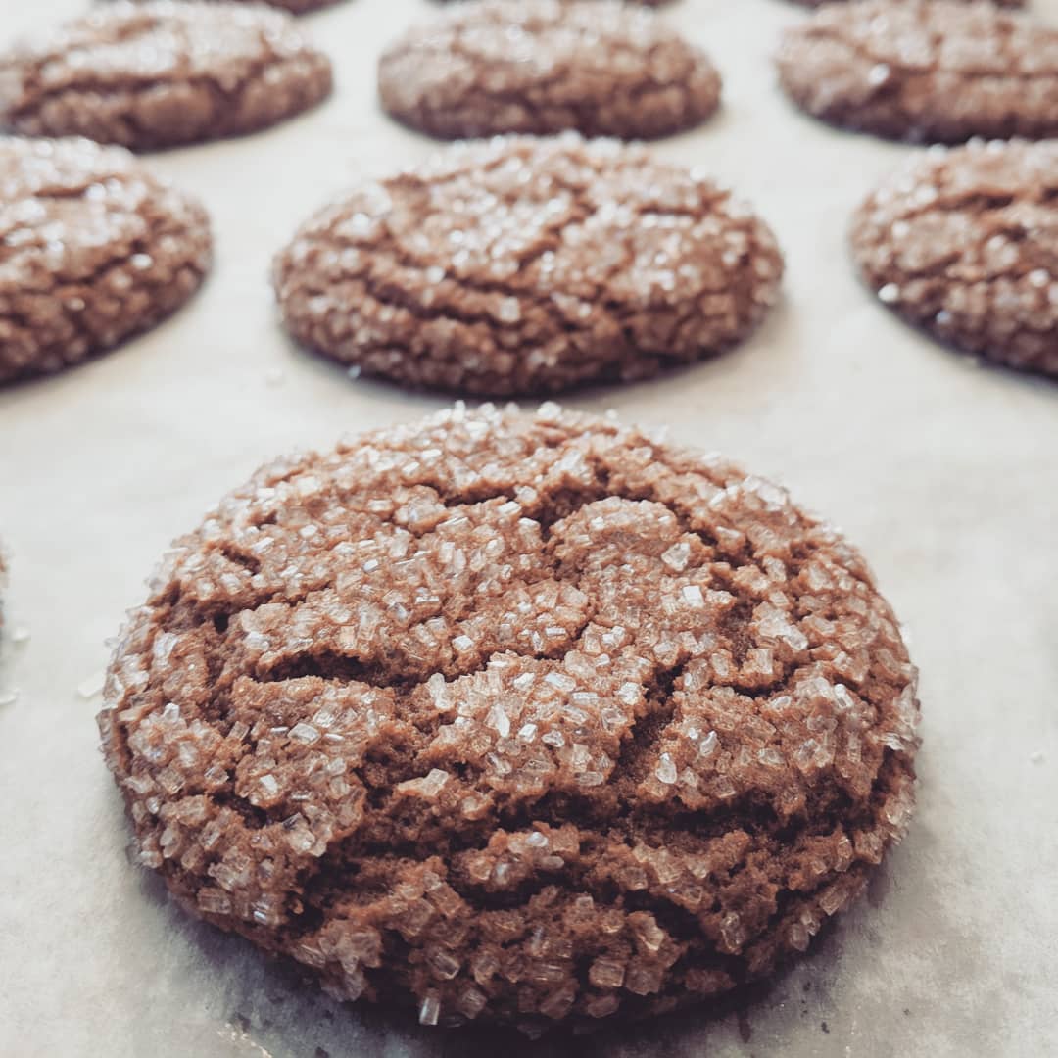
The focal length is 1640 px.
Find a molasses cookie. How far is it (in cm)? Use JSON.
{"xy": [512, 723], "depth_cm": 13.7}
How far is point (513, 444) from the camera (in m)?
0.164
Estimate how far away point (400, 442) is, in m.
0.165
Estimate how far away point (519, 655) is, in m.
0.143
